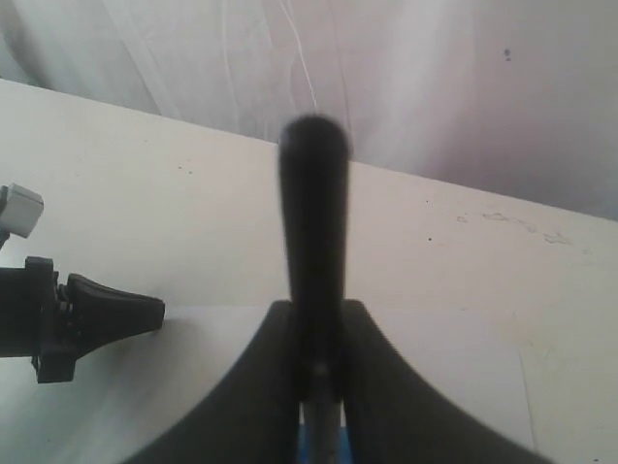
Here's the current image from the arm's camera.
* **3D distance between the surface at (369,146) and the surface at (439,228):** 8.0 in.
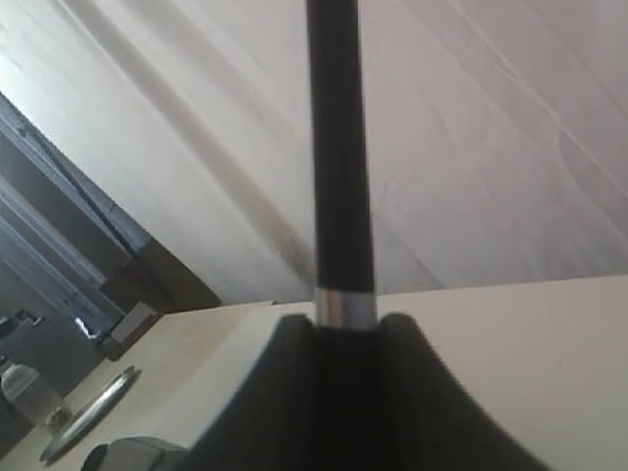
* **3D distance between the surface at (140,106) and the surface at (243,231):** 11.7 in.
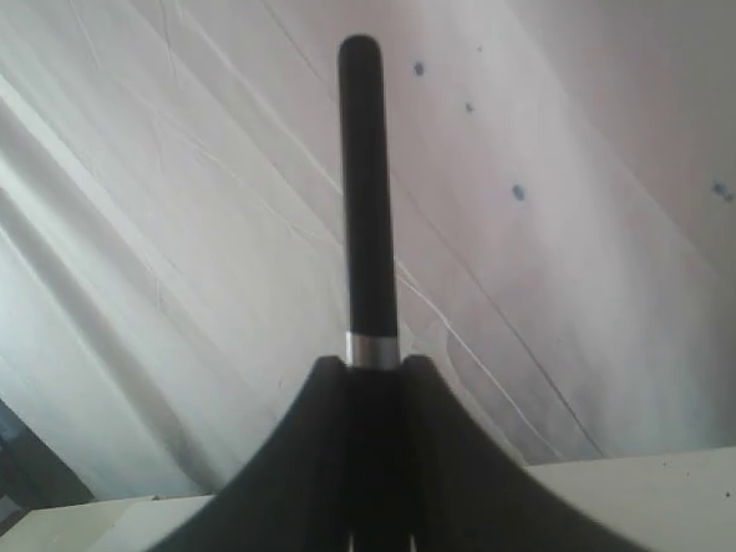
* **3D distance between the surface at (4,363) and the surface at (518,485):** 66.5 in.
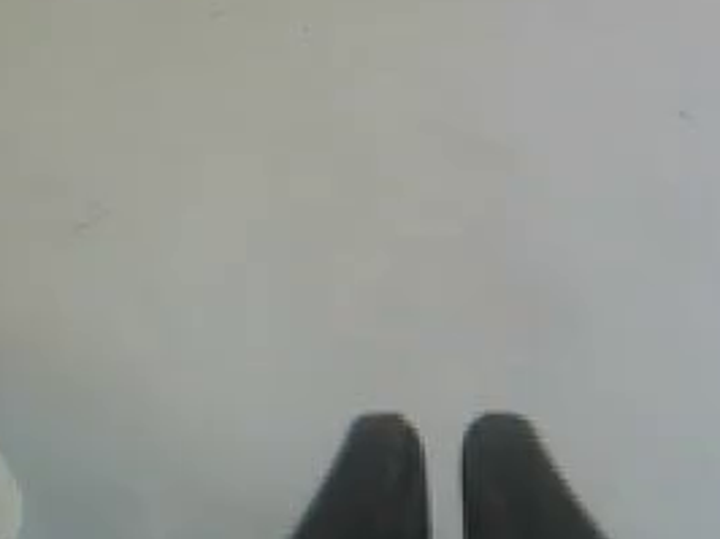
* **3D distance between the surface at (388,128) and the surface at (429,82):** 1.2 in.
